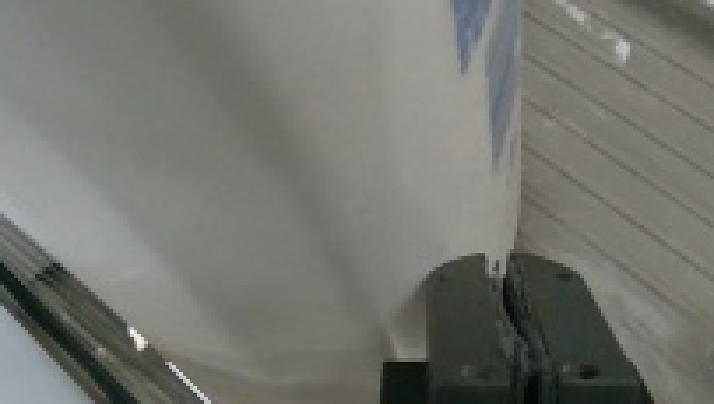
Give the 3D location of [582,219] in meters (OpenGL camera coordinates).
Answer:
(0.050, -0.004, -0.165)

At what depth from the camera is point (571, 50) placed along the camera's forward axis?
18.8cm

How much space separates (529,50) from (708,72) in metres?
0.04

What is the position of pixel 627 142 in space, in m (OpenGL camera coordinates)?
(0.062, 0.014, -0.172)

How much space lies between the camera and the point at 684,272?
155 millimetres

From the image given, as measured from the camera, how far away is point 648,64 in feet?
0.59

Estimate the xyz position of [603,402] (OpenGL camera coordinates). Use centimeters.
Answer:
(2.4, -2.0, -7.3)

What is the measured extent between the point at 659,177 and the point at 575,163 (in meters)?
0.02

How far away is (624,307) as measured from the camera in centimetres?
15.3

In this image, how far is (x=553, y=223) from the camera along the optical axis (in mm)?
166

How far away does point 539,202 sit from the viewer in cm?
16.9

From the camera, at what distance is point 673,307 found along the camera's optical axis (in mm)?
151

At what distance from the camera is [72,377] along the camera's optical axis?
0.17m

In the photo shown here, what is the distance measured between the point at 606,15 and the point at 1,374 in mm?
165

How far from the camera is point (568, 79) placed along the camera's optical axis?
0.18m
